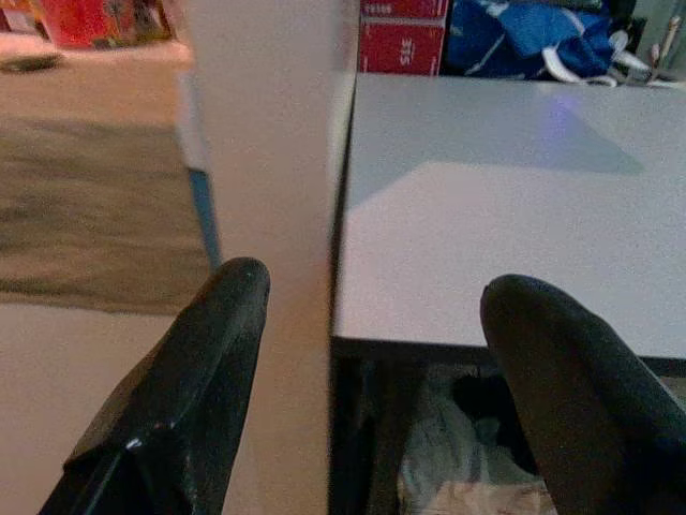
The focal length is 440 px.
> In this photo, does the spot at pixel column 394, row 251 lie less than 0.18 m from the point the shot was taken from? True or false?
False.
> Is the spot at pixel column 79, row 307 out past 0.8 m from the camera? True or false?
False.
> Please tell me the depth of the spot at pixel column 494, row 224 as seen from the camera. In meters, please. Round it.
0.33
